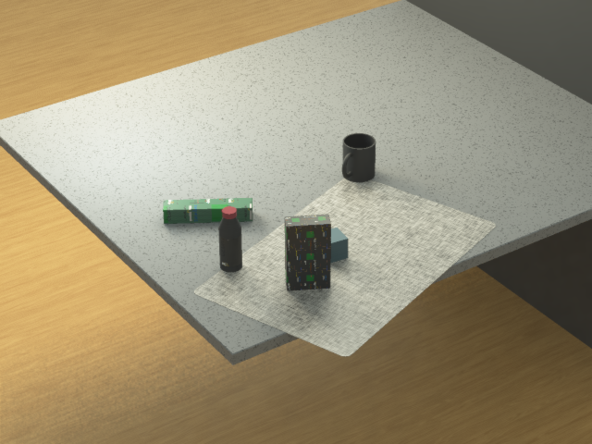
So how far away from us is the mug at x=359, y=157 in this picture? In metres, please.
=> Somewhere near 3.65m.
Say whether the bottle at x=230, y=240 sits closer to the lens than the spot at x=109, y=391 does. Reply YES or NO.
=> YES
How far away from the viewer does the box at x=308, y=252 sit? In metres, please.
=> 3.27m, roughly.
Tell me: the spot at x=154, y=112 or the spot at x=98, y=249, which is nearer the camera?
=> The spot at x=154, y=112, it seems.
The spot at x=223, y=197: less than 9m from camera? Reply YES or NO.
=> YES
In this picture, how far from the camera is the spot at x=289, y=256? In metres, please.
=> It's roughly 3.27m from the lens.
